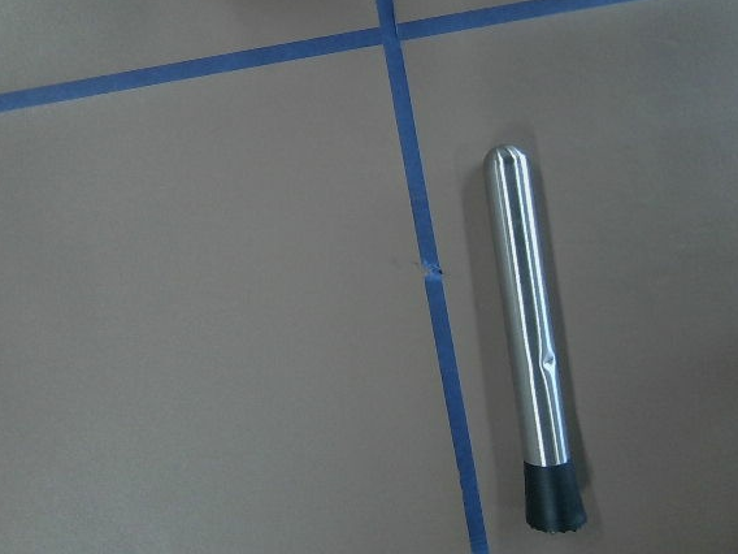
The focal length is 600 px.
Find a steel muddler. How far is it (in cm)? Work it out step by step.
Pixel: (533, 345)
Edge pixels: (508, 343), (555, 336)
Span in pixels = sqrt((555 - 508)^2 + (343 - 336)^2) = 48 px
Physical span: about 2.6 cm
Depth = focal length * physical span / span in pixels = 600 * 2.6 / 48 = 32.5 cm
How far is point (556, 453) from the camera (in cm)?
33.0
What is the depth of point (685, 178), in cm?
34.5
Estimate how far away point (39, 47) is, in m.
0.342
